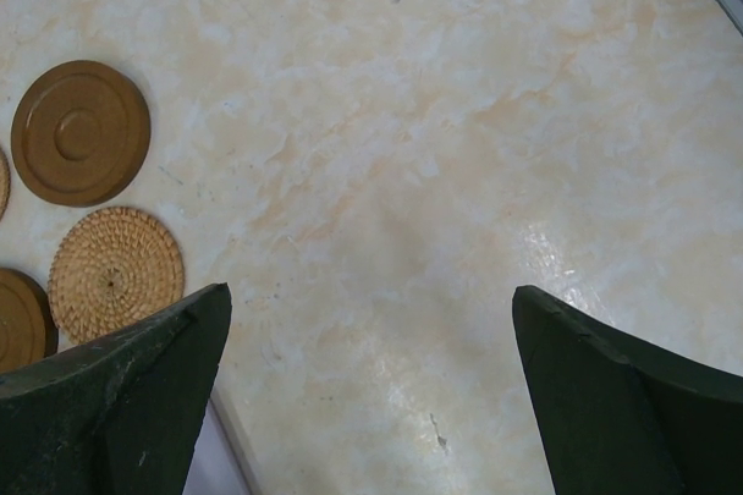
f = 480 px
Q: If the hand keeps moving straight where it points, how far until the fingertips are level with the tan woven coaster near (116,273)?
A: 0.115 m
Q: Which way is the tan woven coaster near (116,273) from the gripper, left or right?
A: Left
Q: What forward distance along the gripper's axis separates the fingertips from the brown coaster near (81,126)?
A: 0.206 m
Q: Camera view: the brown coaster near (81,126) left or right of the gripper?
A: Left
